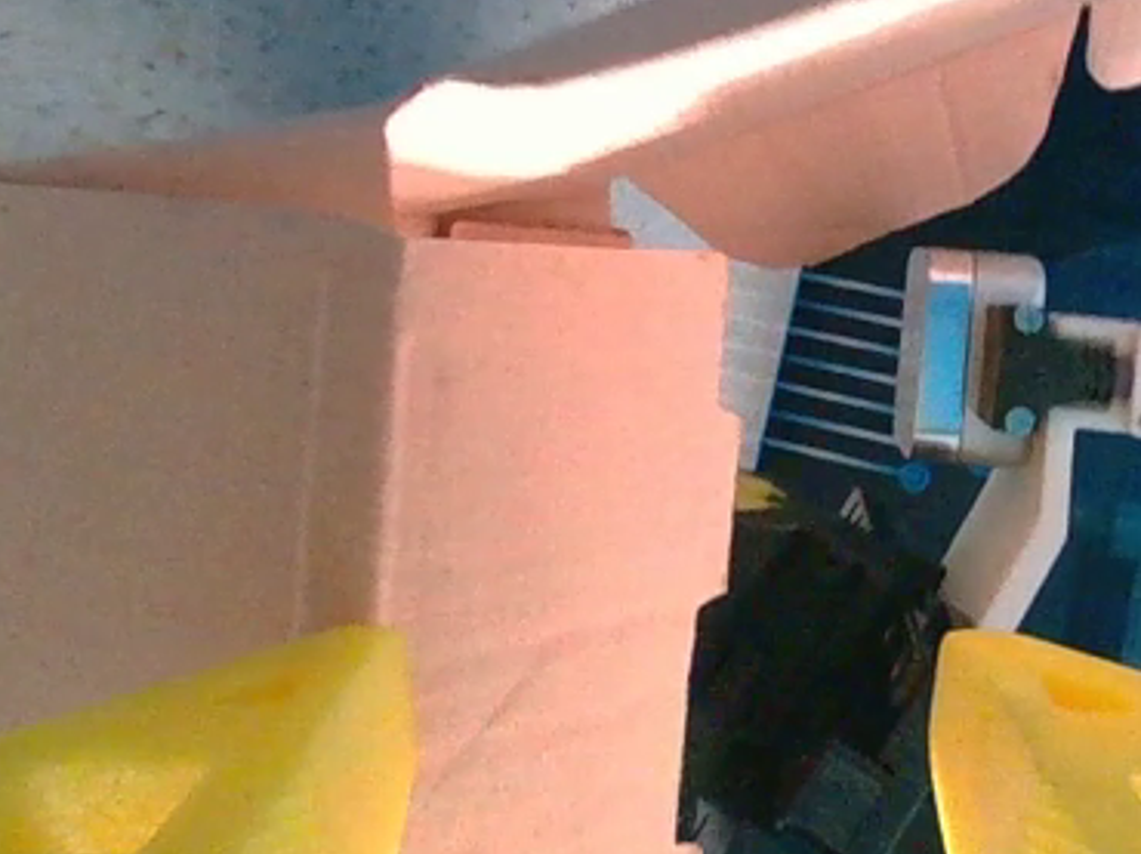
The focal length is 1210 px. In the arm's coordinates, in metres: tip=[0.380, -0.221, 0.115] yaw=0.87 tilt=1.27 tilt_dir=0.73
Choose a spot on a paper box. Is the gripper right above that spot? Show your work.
Paper box: pixel (328, 371)
Going straight down, the gripper lands at: (216, 561)
Error right in the image ≈ 0.007 m
Error up in the image ≈ 0.018 m
Image right, in the arm's axes = (cos(yaw), sin(yaw)) = (cos(0.87), sin(0.87)) = (0.645, 0.764)
Image up, in the arm's axes = (-sin(yaw), cos(yaw)) = (-0.764, 0.645)
Move = error right * image right + error up * image up = 0.007 * (0.645, 0.764) + 0.018 * (-0.764, 0.645) = (-0.009, 0.017) m
Target = tip + move = (0.380, -0.221) + (-0.009, 0.017) = (0.371, -0.204) m
Length of the move = sqrt((-0.009)^2 + 0.017^2) = 0.019 m
Lined up (within 0.02 m)? 0.019 < 0.02, so yes
